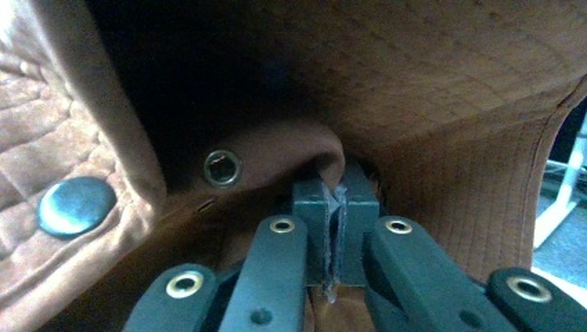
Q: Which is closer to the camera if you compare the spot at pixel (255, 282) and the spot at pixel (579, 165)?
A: spot at pixel (255, 282)
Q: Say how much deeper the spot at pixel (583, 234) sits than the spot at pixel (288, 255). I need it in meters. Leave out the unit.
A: 1.22
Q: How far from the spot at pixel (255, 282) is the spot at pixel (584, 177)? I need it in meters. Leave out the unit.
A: 1.98
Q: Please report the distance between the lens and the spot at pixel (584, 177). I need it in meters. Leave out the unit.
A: 1.45
